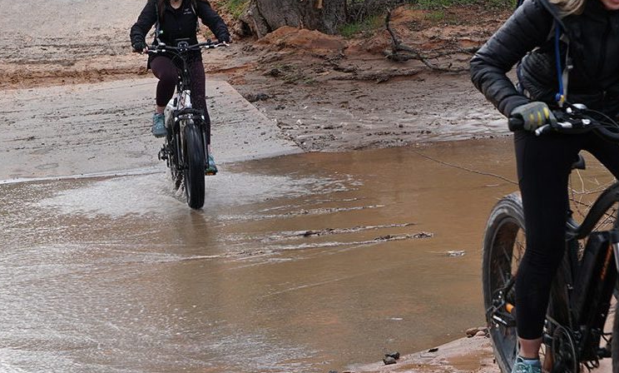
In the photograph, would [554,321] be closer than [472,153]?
Yes

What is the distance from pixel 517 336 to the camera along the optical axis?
4.22m

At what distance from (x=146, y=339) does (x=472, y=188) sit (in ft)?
12.0

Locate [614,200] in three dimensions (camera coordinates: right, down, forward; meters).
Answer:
(1.04, 0.05, 3.53)

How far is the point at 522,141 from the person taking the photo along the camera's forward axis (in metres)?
3.78

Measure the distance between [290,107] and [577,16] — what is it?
847cm

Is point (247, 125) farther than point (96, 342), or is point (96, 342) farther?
point (247, 125)

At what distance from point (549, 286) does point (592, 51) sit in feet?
2.95

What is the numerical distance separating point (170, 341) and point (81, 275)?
143 cm

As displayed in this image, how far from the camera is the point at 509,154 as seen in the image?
9529mm

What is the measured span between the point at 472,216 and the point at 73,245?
9.55 feet

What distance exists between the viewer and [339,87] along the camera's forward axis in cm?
1279

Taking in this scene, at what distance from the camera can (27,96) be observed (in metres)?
13.1

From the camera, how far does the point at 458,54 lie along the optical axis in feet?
45.6

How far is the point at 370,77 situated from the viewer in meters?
13.0

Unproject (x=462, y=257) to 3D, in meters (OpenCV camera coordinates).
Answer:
(0.97, 0.45, 6.58)

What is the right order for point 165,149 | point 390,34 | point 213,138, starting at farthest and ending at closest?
point 390,34
point 213,138
point 165,149

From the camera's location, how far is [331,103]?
39.5 feet

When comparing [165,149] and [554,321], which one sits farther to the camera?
[165,149]

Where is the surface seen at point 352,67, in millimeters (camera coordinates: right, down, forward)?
(560, -1551, 13463)

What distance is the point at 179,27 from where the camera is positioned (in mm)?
8823

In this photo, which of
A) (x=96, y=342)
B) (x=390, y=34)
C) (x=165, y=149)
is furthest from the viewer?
(x=390, y=34)

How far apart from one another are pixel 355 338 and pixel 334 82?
791 cm
